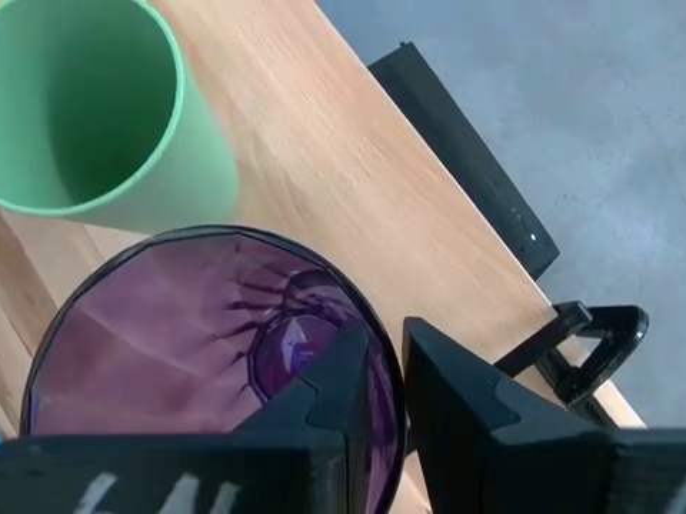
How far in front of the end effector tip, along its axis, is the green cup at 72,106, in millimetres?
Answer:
approximately 122 millimetres
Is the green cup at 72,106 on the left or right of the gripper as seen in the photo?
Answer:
left
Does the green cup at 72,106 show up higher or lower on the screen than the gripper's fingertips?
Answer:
higher
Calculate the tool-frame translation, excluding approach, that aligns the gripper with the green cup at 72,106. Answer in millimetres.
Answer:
left 134 millimetres, then up 47 millimetres
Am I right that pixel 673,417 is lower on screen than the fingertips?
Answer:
yes
